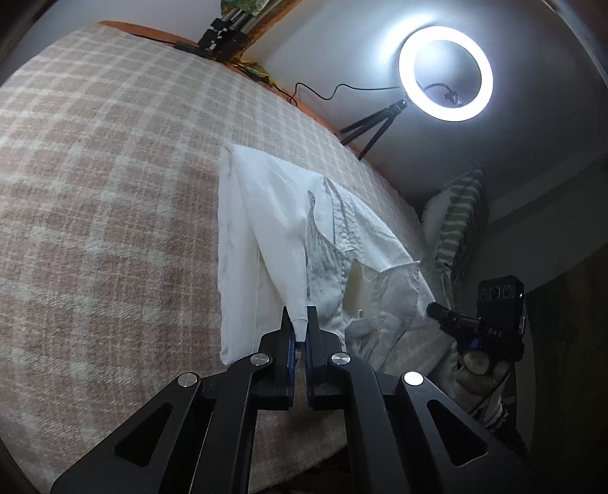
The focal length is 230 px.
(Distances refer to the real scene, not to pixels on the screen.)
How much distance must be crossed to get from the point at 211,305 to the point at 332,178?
292mm

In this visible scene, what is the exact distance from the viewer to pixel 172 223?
15.0 cm

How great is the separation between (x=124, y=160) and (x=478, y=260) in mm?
1617

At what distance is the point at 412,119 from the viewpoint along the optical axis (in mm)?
513

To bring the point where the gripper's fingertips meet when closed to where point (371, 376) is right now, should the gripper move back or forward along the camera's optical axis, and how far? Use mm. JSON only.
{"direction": "back", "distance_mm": 66}

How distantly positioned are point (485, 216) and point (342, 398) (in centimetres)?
129.1

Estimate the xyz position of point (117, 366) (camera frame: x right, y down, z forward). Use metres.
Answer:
(-0.103, 0.065, 0.088)

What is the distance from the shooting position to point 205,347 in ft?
0.438

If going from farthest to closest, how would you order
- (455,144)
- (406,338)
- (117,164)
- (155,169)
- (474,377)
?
(455,144) > (406,338) > (474,377) > (155,169) > (117,164)

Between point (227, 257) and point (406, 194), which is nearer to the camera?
point (227, 257)

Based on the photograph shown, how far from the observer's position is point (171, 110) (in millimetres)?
181

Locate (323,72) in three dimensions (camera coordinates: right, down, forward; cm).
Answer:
(5.4, -38.8, 39.3)

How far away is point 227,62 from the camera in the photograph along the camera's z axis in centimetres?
29.9

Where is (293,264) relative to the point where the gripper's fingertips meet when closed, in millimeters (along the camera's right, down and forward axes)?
(-3, -28, -7)

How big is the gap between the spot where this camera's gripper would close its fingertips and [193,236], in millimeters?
95

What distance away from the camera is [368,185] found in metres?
0.495

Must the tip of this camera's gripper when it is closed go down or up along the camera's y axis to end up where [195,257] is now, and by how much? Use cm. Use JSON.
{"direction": "up", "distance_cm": 3.0}

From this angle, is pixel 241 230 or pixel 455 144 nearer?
pixel 241 230

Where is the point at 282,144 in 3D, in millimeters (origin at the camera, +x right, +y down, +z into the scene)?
(-23, -150, 302)

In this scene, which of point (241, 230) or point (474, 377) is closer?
point (241, 230)

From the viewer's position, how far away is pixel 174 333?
123 millimetres

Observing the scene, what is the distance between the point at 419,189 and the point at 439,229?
178 mm

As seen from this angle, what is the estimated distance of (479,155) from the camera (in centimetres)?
63.4

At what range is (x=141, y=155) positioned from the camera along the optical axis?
14.5 cm

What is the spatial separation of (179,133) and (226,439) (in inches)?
9.14

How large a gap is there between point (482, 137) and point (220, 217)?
0.889 m

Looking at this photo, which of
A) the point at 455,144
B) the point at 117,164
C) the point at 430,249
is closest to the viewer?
the point at 117,164
